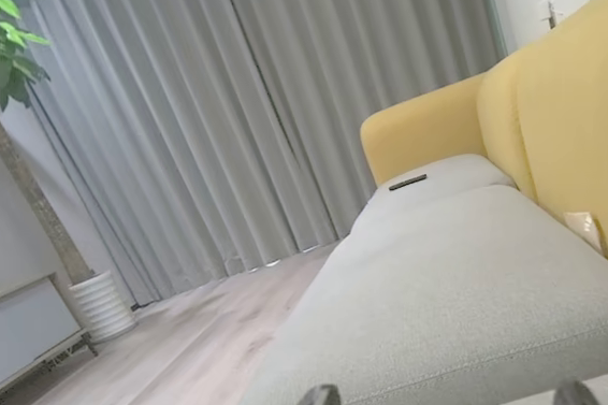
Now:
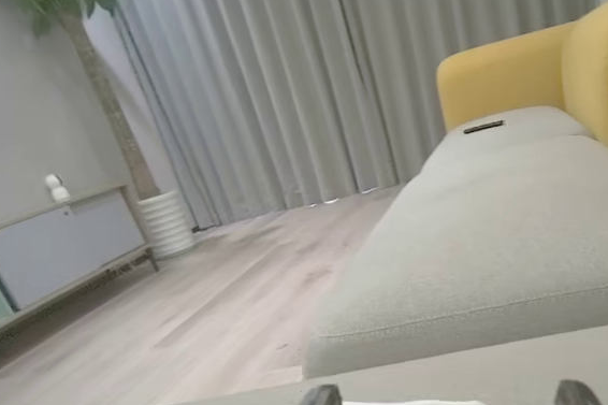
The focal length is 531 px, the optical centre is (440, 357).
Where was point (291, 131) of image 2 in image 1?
[224, 200]
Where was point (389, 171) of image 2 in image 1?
[327, 228]
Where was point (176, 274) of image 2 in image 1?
[117, 357]
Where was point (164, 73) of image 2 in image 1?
[89, 156]
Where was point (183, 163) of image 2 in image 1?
[116, 242]
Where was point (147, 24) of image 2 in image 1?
[67, 110]
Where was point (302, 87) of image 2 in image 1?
[230, 156]
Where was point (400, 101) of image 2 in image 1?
[329, 161]
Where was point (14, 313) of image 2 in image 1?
out of view
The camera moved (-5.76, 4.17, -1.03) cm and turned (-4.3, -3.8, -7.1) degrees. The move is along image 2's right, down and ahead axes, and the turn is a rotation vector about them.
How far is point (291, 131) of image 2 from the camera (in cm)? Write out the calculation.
Match in image 1: (224, 200)
Lens distortion: small
Corrected for the turn = (224, 200) rotated by (4.3, 3.8, 7.1) degrees = (282, 136)
Disparity in x = 282 - 291 = -9 px, too small to triangulate
Depth ≈ 356.1 cm
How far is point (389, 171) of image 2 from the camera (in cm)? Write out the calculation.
Match in image 1: (327, 228)
Lens distortion: small
Corrected for the turn = (327, 228) rotated by (4.3, 3.8, 7.1) degrees = (381, 176)
Disparity in x = 381 - 389 = -8 px, too small to triangulate
Depth ≈ 363.7 cm
